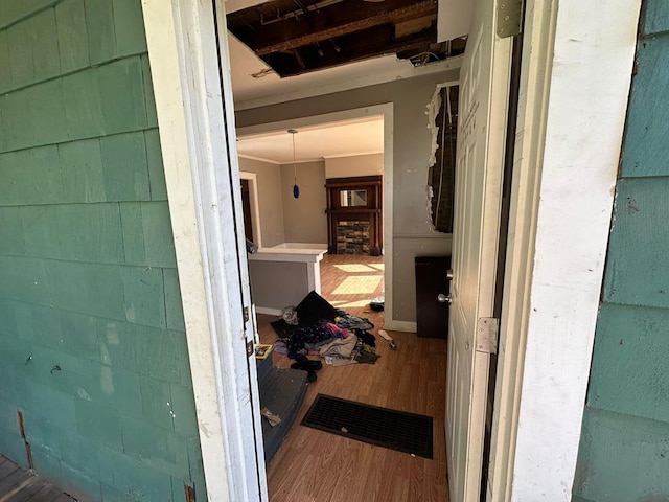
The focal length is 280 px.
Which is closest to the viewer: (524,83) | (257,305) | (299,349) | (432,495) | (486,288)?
(524,83)

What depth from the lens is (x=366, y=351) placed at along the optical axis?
106 inches

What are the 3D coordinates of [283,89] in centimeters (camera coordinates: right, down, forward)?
(-54, -173, 305)

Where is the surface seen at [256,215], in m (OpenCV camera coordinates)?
(-1.94, -0.87, 7.09)

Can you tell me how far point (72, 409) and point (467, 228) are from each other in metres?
1.80

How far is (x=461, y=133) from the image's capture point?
1318mm

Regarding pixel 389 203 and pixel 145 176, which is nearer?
pixel 145 176

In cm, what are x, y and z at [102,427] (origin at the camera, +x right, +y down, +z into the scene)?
(-95, 73, 117)

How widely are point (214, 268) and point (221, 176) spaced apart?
0.26 m

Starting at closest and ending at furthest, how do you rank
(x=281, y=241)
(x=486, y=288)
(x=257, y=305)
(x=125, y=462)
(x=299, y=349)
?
1. (x=486, y=288)
2. (x=125, y=462)
3. (x=299, y=349)
4. (x=257, y=305)
5. (x=281, y=241)

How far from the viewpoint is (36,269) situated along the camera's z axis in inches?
45.9

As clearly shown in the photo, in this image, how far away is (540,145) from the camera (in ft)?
1.73

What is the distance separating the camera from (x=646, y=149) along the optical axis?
1.58 ft

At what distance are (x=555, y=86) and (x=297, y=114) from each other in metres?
3.03

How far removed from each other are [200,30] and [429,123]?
8.03ft

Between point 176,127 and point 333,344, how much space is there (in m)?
2.33

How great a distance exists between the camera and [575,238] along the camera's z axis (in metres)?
0.52

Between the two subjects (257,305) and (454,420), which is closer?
(454,420)

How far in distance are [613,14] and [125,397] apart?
1678 mm

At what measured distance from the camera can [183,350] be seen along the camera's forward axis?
36.0 inches

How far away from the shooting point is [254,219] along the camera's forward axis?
7066 mm

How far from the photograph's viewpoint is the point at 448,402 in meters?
1.47

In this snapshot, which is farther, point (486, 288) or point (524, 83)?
point (486, 288)
